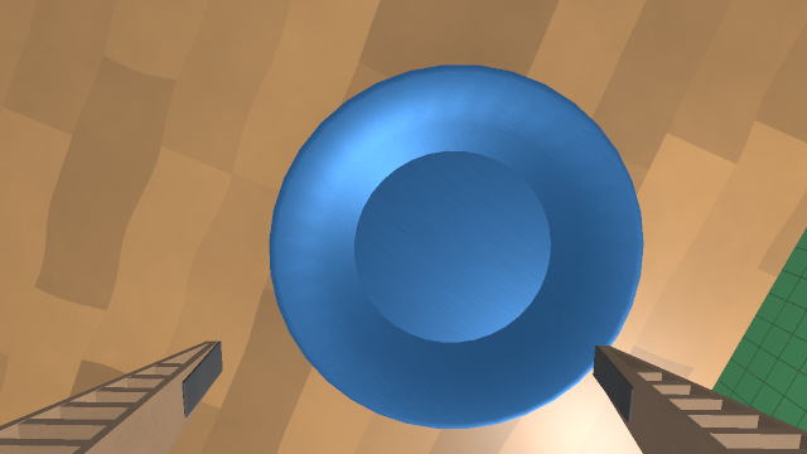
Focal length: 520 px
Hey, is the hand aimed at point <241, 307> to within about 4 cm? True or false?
false
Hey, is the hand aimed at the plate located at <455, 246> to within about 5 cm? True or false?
true
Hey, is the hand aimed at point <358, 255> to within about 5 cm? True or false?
true
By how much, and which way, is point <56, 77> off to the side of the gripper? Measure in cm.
For point <56, 77>: 16.2 cm left.
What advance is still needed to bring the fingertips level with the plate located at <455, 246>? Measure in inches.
Around 4.0 in to go.
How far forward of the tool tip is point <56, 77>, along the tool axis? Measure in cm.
10.3 cm forward.
